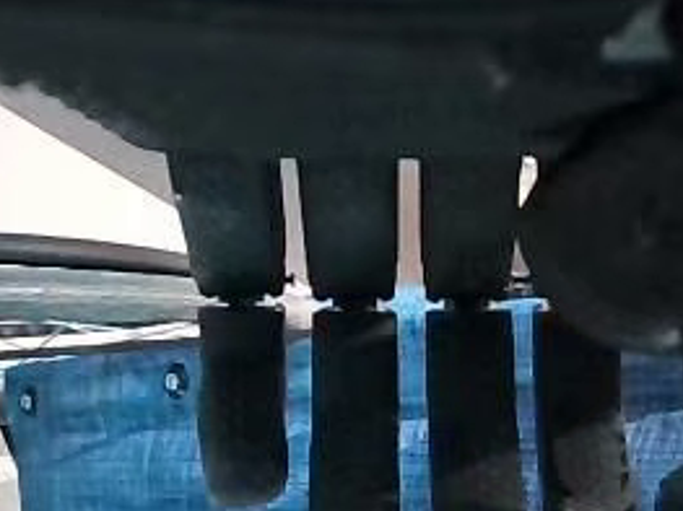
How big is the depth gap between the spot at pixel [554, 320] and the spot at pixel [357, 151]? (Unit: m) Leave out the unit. 0.046
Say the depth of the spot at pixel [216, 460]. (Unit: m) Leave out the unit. 0.128
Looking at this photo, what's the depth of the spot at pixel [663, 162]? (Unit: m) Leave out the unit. 0.062
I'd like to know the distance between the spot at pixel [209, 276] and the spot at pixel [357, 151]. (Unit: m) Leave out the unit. 0.057
